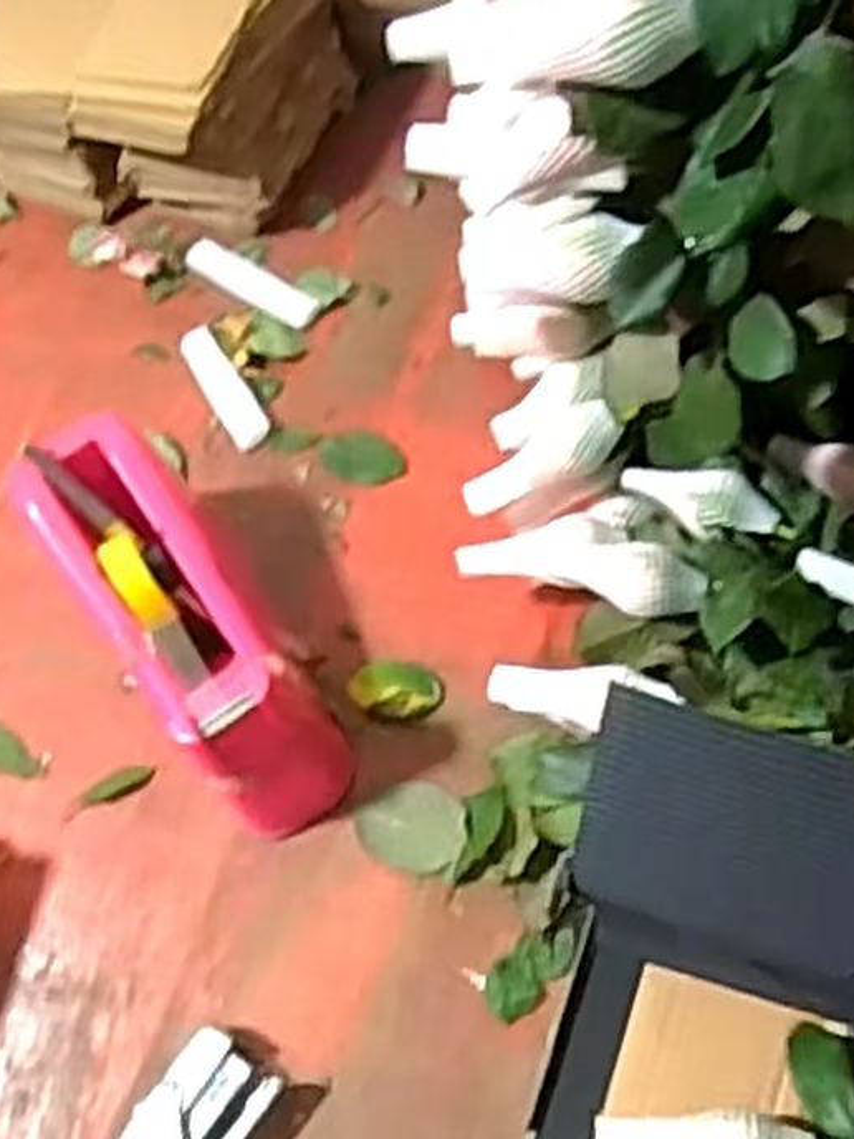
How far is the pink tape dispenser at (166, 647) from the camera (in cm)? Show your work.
Opposite edges: (60, 431), (317, 822)
Physical size: about 22.8 cm
Size in pixels = sqrt((317 - 60)^2 + (822 - 431)^2) = 468 px
Focal length: about 1280 px
Depth = focal length * physical size / size in pixels = 1280 * 22.8 / 468 = 62.4 cm
